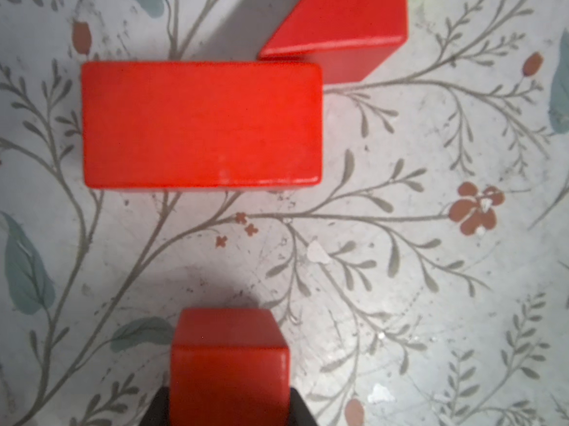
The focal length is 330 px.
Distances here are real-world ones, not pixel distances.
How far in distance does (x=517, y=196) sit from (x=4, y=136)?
0.173m

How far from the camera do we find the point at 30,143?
91 mm

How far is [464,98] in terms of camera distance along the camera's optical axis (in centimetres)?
12.3

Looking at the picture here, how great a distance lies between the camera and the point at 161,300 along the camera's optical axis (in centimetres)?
10.2

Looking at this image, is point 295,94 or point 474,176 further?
point 474,176

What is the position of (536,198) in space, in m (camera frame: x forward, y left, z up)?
(0.130, -0.084, 0.005)

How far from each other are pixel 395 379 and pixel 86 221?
0.117 m

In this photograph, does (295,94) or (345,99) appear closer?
(295,94)

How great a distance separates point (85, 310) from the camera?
96 millimetres

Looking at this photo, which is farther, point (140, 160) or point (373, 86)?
point (373, 86)

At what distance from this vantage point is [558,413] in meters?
0.135

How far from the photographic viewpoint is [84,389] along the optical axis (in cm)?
9.7

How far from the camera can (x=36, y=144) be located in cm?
9.2

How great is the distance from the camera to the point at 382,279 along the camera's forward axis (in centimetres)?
11.9

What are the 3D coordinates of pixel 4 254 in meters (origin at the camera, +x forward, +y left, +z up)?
(0.090, 0.091, -0.013)

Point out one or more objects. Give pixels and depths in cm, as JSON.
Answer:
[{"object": "red triangular wooden wedge", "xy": [354, 5], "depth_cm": 8.6}, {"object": "bright red rectangular wooden brick", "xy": [200, 124], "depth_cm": 7.7}, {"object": "small red wooden block", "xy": [228, 361], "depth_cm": 8.0}]

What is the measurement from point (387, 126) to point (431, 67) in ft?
0.077

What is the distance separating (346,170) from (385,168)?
0.013 meters
